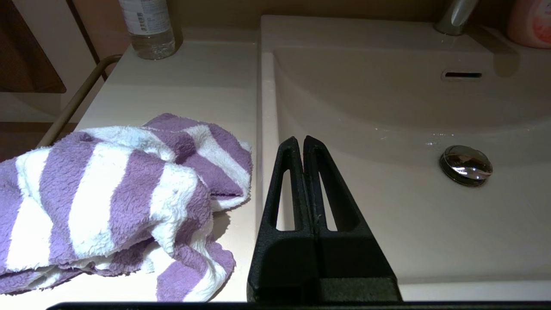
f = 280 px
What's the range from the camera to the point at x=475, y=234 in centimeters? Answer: Measured from the camera, the point at x=475, y=234 is 31.6 cm away.
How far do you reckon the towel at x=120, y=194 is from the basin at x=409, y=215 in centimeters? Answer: The distance from the towel at x=120, y=194 to the basin at x=409, y=215 is 29.9 cm.
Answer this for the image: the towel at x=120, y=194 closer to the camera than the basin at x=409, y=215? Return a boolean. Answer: true
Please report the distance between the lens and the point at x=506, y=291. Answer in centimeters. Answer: The point at x=506, y=291 is at a depth of 17.6 cm.
